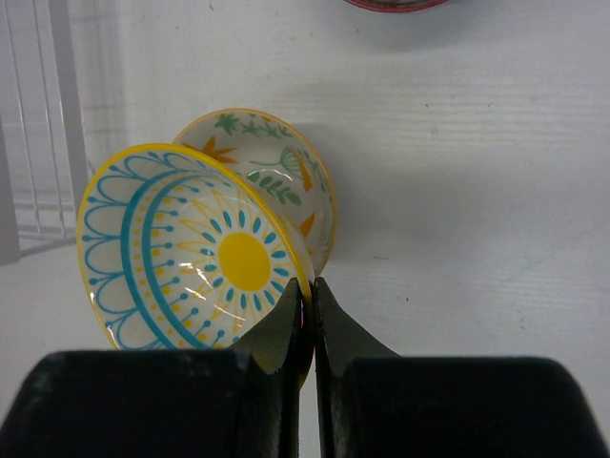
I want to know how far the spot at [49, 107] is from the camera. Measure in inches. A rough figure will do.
In camera coordinates, the spot at [49, 107] has a depth of 13 in.
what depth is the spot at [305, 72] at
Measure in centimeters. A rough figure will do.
Measured from the camera, the spot at [305, 72] is 25 cm away.
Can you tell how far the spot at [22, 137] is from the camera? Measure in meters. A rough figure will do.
Measured from the camera, the spot at [22, 137] is 0.34 m away.
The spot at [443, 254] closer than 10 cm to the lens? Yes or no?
No.
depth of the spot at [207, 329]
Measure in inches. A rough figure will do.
From the viewpoint of this photo, the spot at [207, 329] is 8 in away.
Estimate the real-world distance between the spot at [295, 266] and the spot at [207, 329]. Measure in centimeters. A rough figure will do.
The straight-line distance between the spot at [295, 266] and the spot at [207, 329] is 9 cm.
